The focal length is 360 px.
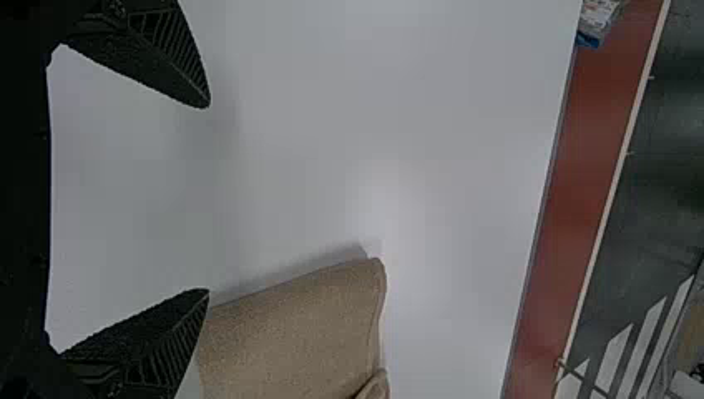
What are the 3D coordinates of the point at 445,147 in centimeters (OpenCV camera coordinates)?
(9.5, -5.2, 36.5)

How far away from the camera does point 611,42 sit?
79.04 inches

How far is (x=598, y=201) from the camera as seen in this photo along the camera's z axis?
2526 mm

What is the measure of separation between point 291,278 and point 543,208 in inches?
86.46

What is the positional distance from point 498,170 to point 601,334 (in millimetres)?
3942

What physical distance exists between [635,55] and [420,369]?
8.616 ft

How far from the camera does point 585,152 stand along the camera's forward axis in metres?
2.212

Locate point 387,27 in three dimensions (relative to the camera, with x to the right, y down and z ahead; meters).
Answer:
(0.029, -0.137, 0.288)

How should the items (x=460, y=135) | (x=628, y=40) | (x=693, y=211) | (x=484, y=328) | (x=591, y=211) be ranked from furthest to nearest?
(x=693, y=211)
(x=591, y=211)
(x=628, y=40)
(x=484, y=328)
(x=460, y=135)

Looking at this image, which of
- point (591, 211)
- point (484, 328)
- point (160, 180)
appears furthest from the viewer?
point (591, 211)

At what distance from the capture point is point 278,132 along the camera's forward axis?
266 mm

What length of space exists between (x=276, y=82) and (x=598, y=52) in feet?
7.649

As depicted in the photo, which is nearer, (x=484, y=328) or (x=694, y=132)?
(x=484, y=328)

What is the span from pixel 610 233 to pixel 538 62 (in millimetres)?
3018

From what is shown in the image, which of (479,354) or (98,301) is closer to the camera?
(98,301)

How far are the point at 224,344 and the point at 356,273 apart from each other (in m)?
0.122

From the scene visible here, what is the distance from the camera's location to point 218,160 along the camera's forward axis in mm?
249

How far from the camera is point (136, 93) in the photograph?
0.695 ft

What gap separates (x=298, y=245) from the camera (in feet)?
1.005

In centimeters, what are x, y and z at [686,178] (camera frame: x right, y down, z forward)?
(317.6, -18.2, 338.2)

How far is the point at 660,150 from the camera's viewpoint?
2.839 meters

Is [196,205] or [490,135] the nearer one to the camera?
[196,205]

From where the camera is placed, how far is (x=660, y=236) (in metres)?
3.473
